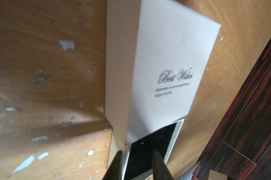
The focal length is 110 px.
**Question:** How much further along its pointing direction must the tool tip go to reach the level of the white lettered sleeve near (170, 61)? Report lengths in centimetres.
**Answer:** 0.6 centimetres

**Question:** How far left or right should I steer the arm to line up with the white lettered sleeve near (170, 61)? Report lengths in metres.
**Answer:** right: 0.022 metres

